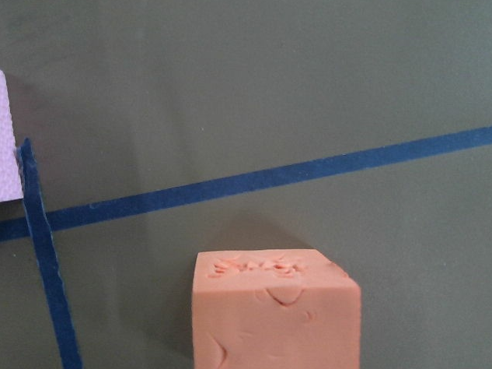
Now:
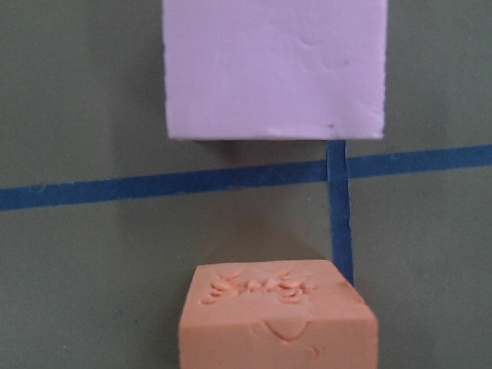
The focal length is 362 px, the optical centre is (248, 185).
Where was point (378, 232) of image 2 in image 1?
[88, 278]
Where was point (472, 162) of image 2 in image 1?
[169, 203]
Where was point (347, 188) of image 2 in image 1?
[50, 241]
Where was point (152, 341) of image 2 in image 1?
out of view
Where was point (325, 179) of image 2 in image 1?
[26, 235]
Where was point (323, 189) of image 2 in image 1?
[26, 244]
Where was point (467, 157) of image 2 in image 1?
[164, 199]
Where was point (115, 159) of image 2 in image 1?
out of view
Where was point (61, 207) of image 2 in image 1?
out of view
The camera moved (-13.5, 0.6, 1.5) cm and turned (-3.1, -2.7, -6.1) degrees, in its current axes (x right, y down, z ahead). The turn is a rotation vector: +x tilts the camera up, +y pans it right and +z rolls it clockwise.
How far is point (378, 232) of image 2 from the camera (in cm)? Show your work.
Match in image 1: (88, 278)
Lens distortion: small
Without the rotation = (88, 278) rotated by (3.1, 2.7, 6.1) degrees = (102, 240)
Parallax in x = 102 - 378 = -276 px
Pixels from centre = 102 - 248 = -146 px
Depth = (focal length * move right - pixels from centre * move ahead) / parallax = (362 * (-13.5) - (-146) * 1.5) / (-276) = (-4887 - (-219)) / (-276) = -4668 / (-276) = 16.9 cm
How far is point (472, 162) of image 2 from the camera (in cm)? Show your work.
Match in image 1: (169, 203)
Lens distortion: small
Without the rotation = (169, 203) rotated by (3.1, 2.7, 6.1) degrees = (186, 176)
Parallax in x = 186 - 472 = -286 px
Pixels from centre = 186 - 248 = -62 px
Depth = (focal length * move right - pixels from centre * move ahead) / parallax = (362 * (-13.5) - (-62) * 1.5) / (-286) = (-4887 - (-93)) / (-286) = -4794 / (-286) = 16.8 cm
